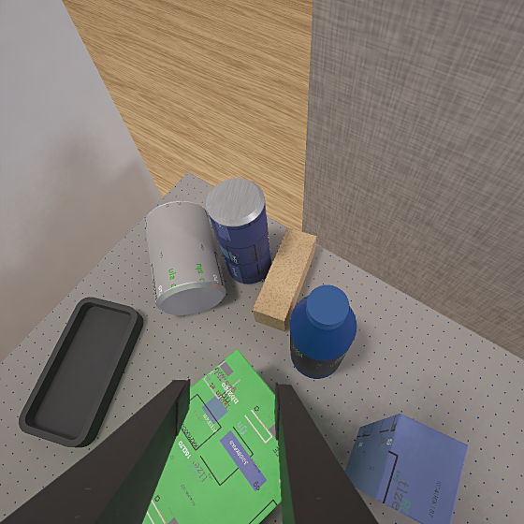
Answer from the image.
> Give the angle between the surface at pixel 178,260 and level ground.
approx. 0 degrees
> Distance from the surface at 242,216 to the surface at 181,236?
approx. 9.6 cm
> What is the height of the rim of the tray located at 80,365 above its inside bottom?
approx. 1.4 cm
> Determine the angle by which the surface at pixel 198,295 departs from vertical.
approx. 0 degrees
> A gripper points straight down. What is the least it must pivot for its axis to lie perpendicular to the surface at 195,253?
approx. 28 degrees
